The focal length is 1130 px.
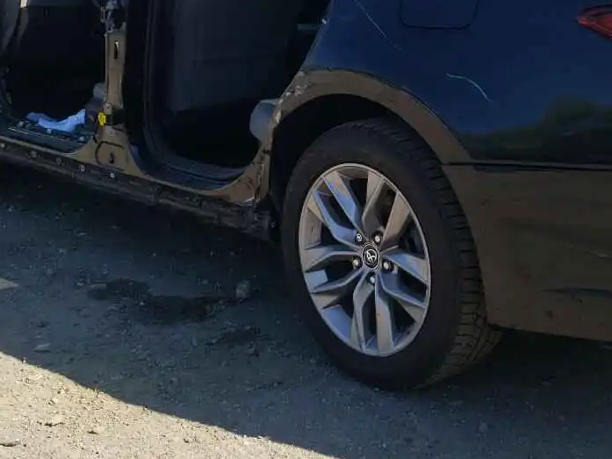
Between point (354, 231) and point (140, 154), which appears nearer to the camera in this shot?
point (354, 231)

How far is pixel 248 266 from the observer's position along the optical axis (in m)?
4.58

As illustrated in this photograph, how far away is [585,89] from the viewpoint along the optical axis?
272cm

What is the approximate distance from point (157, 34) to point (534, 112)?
6.02 feet

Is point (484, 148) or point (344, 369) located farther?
point (344, 369)

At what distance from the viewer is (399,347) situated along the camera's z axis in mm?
3292

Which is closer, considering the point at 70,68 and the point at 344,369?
the point at 344,369

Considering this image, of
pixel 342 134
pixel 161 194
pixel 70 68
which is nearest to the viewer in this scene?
pixel 342 134

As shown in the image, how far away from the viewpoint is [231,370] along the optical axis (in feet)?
12.0

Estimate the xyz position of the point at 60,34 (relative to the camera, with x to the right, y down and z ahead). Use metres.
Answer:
(-1.13, -0.91, 5.33)

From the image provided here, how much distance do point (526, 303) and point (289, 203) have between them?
0.92 m

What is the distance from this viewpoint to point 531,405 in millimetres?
3310

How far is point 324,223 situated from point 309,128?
0.34m

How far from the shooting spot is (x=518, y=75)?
285 centimetres

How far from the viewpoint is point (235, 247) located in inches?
189

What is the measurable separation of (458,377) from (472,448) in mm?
418

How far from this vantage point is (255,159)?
3.72 metres

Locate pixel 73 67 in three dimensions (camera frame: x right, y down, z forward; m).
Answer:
(-1.09, -0.77, 5.41)

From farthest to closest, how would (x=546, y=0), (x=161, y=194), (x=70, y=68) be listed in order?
(x=70, y=68) > (x=161, y=194) > (x=546, y=0)

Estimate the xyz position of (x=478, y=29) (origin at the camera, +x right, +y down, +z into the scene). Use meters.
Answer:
(0.46, -0.53, 2.94)

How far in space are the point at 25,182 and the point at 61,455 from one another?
300 centimetres

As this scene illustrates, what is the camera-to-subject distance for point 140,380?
3622mm

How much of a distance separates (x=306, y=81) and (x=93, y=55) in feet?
7.25
